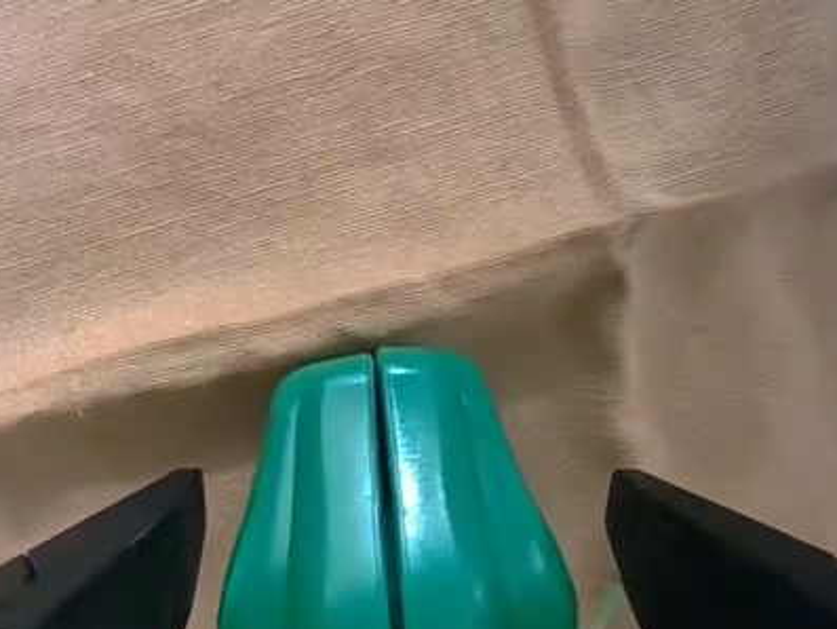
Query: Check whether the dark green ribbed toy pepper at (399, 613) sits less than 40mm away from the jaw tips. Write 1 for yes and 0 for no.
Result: 1
